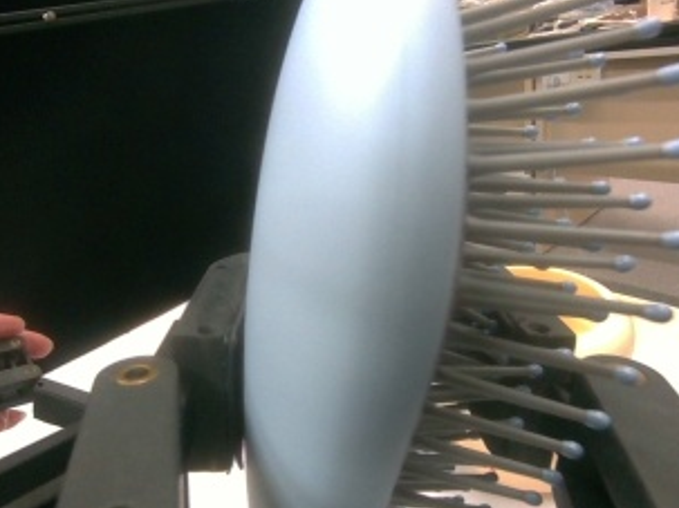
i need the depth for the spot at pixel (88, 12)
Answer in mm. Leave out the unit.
1078
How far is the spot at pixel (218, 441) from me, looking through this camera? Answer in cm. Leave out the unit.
7.5
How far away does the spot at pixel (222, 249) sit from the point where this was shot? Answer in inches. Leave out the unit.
57.1
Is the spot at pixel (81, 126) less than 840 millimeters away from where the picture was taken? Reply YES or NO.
NO.
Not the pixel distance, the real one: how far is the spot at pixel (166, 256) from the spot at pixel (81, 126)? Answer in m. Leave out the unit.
0.401
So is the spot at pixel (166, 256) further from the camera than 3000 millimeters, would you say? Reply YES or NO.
NO.
